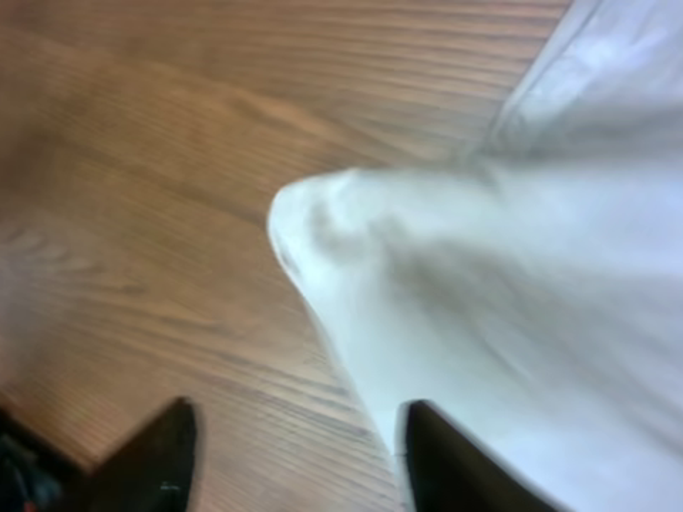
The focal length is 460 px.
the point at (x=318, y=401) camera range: 32cm
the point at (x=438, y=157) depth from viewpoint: 27cm
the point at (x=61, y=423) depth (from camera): 41cm
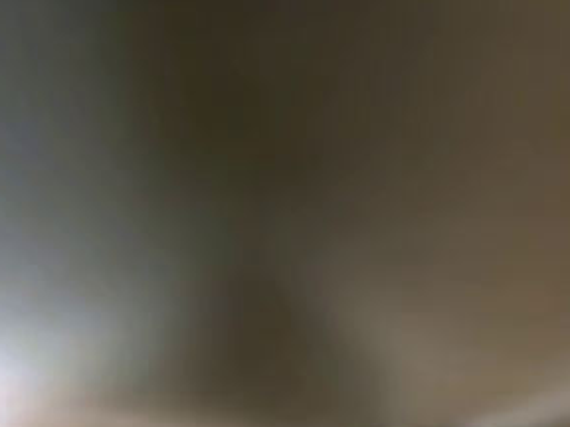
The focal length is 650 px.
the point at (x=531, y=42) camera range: 7cm
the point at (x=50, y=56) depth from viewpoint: 8cm
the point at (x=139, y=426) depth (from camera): 11cm
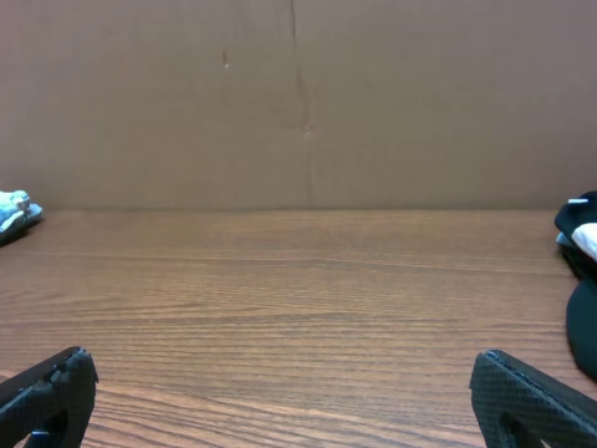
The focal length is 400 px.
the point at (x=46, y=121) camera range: 66cm
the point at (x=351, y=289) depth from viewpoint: 45cm
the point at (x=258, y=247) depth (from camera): 55cm
